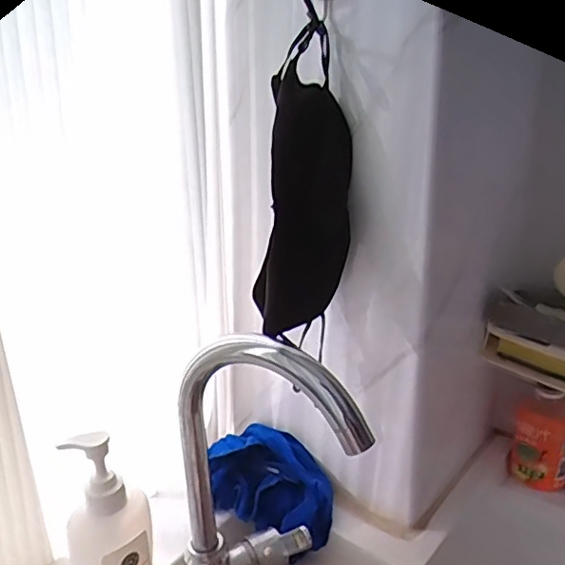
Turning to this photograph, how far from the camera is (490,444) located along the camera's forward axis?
29.60 inches

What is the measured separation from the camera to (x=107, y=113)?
0.618 meters

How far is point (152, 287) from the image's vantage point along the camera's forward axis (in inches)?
26.51

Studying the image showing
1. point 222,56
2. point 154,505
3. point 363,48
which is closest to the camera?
point 363,48

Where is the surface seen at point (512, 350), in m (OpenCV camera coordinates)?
(0.258, 0.076, 0.646)

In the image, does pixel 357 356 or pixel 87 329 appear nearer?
pixel 357 356

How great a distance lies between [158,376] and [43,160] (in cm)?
28.8

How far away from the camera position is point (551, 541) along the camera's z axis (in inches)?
26.06

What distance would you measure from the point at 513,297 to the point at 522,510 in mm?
259

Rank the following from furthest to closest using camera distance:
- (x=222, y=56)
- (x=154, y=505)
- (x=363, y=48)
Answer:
(x=154, y=505), (x=222, y=56), (x=363, y=48)

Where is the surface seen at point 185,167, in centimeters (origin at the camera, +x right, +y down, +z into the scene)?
(-10.2, -12.0, 59.4)

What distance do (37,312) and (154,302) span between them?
0.152 meters

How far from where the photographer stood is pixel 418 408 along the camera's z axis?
0.590 meters

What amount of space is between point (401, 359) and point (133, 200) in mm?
340

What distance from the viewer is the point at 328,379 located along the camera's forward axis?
40.6 cm

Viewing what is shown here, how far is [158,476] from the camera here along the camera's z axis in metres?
0.685

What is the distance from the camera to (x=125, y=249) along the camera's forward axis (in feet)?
2.185

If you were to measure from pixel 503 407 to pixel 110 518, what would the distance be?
53.4 centimetres

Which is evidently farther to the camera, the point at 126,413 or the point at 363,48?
the point at 126,413

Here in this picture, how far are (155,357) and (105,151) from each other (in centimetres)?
24.8

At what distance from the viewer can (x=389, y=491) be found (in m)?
0.624

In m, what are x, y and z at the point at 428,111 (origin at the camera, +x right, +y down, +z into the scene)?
(0.122, -0.143, 0.480)

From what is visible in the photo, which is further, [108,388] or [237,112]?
[108,388]
